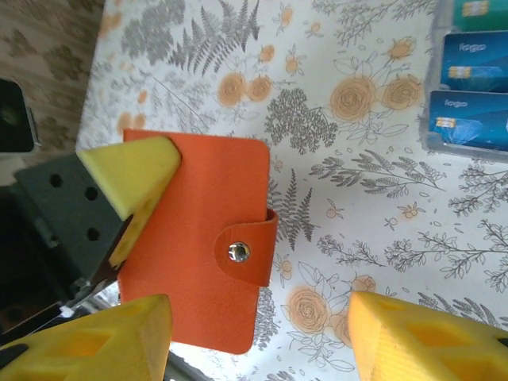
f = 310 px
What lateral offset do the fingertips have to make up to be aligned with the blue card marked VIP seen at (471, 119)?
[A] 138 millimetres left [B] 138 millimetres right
[B] 138 millimetres right
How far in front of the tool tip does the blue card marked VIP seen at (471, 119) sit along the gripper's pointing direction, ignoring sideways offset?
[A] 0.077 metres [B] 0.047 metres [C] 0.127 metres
[C] 0.127 metres
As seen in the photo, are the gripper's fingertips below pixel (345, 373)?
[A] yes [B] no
[B] no
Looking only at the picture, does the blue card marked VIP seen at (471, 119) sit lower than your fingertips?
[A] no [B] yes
[A] no
